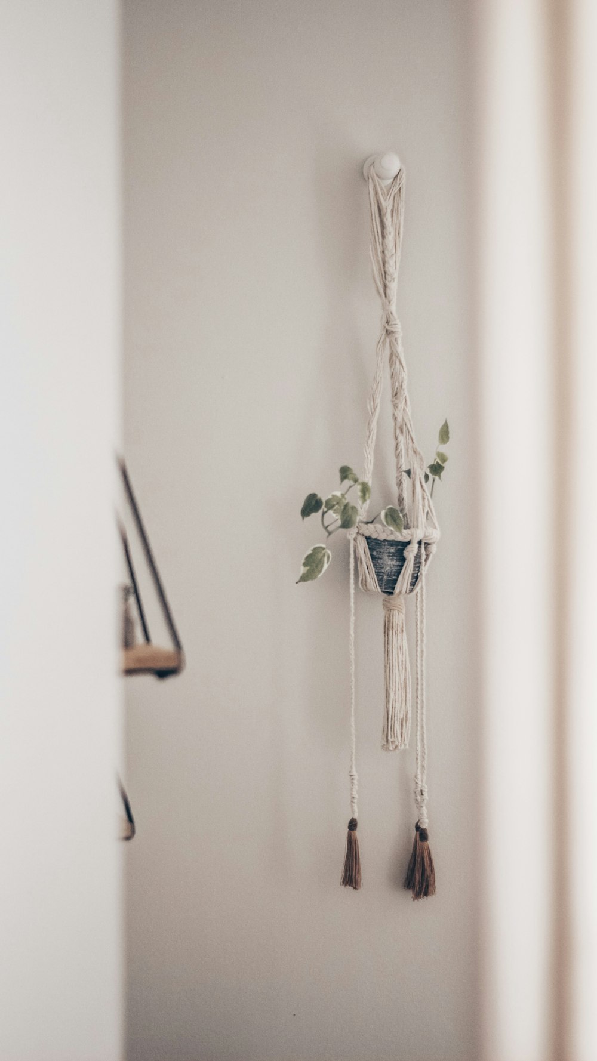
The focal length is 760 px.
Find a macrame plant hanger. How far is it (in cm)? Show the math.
Position in the image: (394, 549)
Edge pixels: (373, 162), (415, 893)
Span in the image = √((415 − 373)² + (893 − 162)²) = 732 px
True span ≈ 104.3 cm
Distance = focal length × true span / span in the image = 760 × 104.3 / 732 = 108.3 cm
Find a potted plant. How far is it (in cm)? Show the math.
Position in the image: (351, 518)
Edge pixels: (298, 582), (448, 441)
Span in the image = √((448 − 298)² + (582 − 441)²) = 206 px
True span ≈ 28.2 cm
Distance = focal length × true span / span in the image = 760 × 28.2 / 206 = 104.0 cm
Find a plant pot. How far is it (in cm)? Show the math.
Position in the image: (392, 563)
Edge pixels: (369, 538), (415, 588)
Span in the image = √((415 − 369)² + (588 − 538)²) = 68 px
True span ≈ 9.4 cm
Distance = focal length × true span / span in the image = 760 × 9.4 / 68 = 105.1 cm
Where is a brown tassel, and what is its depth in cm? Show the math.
Position in the image: (351, 859)
Edge pixels: (351, 887), (353, 818)
Span in the image = √((353 − 351)² + (887 − 818)²) = 69 px
True span ≈ 9.7 cm
Distance = focal length × true span / span in the image = 760 × 9.7 / 69 = 106.8 cm
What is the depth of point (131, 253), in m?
1.087
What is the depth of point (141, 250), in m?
1.088
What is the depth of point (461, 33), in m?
1.130
